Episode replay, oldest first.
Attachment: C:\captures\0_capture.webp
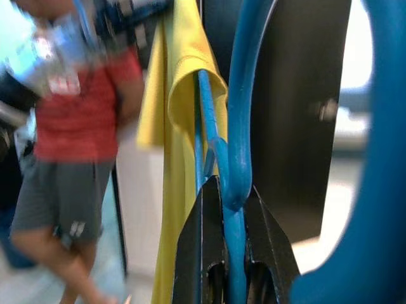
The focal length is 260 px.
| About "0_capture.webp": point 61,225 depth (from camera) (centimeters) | 91.6 |
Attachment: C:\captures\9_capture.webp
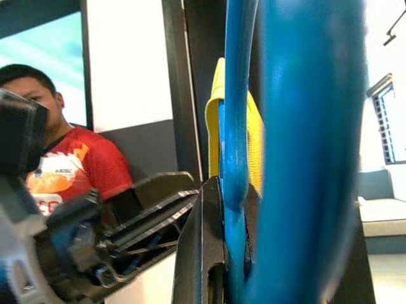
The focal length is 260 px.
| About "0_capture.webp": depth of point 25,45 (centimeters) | 31.7 |
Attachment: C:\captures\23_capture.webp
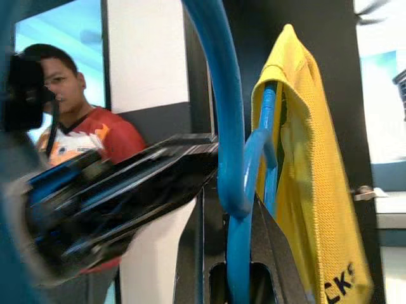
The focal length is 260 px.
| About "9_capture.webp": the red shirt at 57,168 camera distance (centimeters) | 82.0 |
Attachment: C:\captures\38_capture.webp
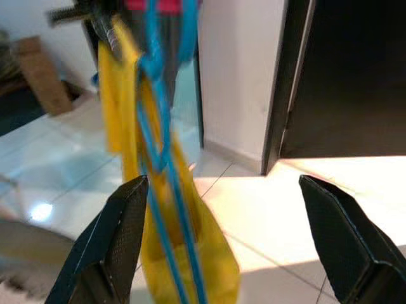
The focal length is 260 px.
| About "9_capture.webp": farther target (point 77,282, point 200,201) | point 77,282 |
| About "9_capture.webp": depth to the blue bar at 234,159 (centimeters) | 7.0 |
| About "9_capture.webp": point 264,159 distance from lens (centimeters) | 6.3 |
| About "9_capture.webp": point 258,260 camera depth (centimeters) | 6.4 |
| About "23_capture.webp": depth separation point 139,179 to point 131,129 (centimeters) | 78.2 |
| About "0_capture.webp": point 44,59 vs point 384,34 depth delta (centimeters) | 25.2 |
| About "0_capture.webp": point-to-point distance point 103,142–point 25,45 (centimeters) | 60.9 |
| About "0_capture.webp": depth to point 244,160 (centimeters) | 7.3 |
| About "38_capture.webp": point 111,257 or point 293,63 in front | point 111,257 |
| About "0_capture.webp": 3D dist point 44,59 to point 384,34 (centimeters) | 35.5 |
